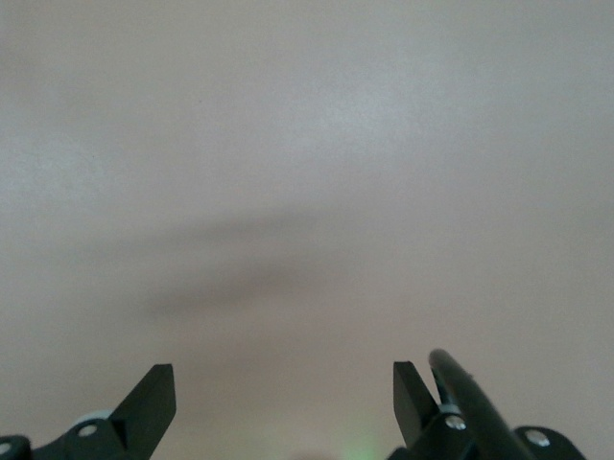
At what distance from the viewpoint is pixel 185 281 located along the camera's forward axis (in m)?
0.620

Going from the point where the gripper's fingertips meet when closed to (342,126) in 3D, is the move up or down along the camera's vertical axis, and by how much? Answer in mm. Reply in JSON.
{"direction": "up", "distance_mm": 224}

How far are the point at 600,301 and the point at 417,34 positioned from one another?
0.540 m

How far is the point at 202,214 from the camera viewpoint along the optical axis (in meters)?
0.599

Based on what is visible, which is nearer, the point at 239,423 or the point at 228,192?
the point at 228,192

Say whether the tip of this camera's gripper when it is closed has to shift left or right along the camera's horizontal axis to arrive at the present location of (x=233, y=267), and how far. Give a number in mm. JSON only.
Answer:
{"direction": "left", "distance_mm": 114}

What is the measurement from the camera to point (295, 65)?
22.01 inches

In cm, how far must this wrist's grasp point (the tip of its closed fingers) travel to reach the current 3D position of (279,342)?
49.6

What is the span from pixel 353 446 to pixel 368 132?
0.560 m

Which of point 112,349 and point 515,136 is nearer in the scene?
point 515,136

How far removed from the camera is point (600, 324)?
2.092ft

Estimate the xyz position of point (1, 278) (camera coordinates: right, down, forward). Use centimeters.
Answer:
(-51.7, 7.9, 61.7)

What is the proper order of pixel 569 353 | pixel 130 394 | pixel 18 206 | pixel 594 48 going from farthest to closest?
1. pixel 569 353
2. pixel 18 206
3. pixel 594 48
4. pixel 130 394

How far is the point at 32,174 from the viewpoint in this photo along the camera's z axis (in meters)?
0.588

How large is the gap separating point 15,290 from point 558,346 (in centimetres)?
94.0

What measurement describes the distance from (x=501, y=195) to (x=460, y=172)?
79mm

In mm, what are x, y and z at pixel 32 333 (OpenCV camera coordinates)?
(-479, 176, 636)

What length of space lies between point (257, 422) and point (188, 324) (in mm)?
221

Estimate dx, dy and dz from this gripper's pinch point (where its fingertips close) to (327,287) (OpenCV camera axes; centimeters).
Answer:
(4.1, 3.5, 46.0)

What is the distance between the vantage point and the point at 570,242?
2.005 feet

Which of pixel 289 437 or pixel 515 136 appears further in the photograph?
pixel 289 437

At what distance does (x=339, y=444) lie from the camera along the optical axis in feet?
2.228

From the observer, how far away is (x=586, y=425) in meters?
0.675

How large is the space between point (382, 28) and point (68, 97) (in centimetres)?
49.0

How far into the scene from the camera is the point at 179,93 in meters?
0.566

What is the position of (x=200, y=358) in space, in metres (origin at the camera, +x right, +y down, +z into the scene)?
(-0.189, 0.223, 0.645)

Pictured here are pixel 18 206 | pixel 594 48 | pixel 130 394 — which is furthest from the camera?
pixel 18 206
